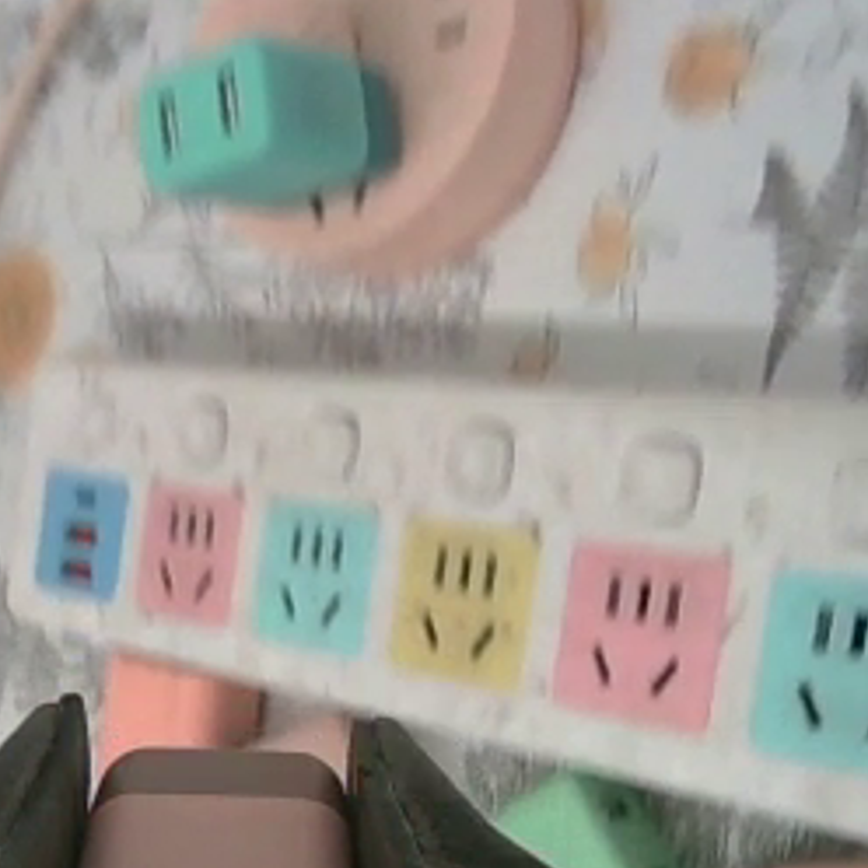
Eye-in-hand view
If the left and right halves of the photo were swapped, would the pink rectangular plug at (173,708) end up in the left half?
No.
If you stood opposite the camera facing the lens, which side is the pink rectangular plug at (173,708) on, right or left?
Right.
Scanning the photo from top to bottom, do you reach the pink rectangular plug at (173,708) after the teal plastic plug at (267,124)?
Yes.
